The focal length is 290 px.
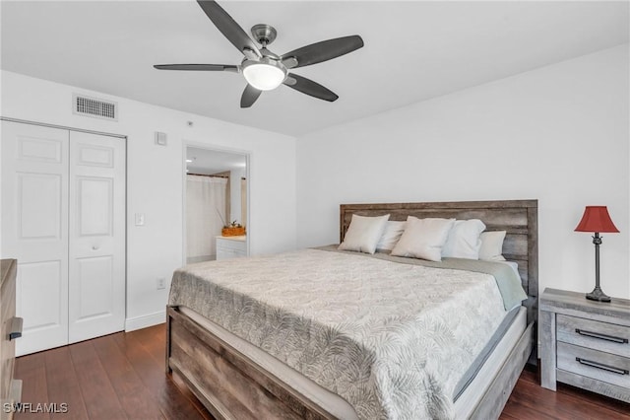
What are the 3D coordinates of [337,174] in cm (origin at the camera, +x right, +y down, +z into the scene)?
(32, -52, 423)

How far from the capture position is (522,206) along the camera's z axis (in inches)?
100

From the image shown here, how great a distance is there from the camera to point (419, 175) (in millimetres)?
3334

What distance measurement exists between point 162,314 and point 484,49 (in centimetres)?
406

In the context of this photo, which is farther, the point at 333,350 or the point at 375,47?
the point at 375,47

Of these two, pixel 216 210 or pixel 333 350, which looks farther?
pixel 216 210

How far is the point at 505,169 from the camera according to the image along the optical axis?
272 cm

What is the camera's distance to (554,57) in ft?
7.75

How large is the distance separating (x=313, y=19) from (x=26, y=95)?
2694 millimetres

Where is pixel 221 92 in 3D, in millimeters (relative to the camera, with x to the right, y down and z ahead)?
(-963, -1217, 3045)

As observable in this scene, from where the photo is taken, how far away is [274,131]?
179 inches

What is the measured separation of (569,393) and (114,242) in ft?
13.6

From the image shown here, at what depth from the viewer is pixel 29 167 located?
267 centimetres

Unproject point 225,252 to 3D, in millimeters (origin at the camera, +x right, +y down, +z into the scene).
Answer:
(-1715, 824, 5664)

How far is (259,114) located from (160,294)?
2.46 metres

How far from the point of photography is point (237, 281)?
6.11ft

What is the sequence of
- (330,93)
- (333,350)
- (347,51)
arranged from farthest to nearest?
(330,93), (347,51), (333,350)

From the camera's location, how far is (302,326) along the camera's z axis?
1.28 m

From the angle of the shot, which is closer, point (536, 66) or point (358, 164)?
point (536, 66)

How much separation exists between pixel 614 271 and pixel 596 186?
649 mm

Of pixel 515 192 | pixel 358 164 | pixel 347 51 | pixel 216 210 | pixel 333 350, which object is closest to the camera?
pixel 333 350

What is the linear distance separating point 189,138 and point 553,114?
12.3 feet

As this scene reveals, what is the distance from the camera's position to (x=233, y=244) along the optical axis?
5.27 m
